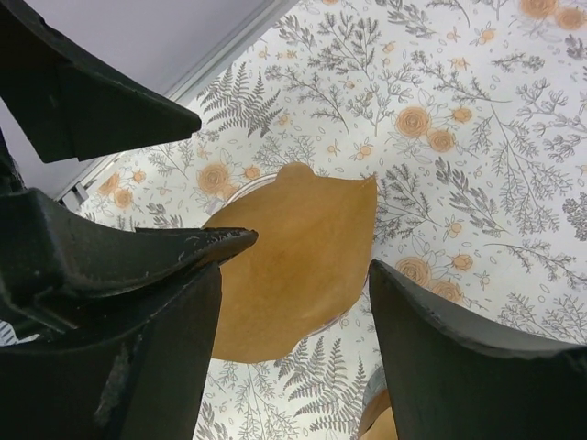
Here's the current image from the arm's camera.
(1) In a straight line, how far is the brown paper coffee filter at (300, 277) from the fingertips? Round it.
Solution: 4 centimeters
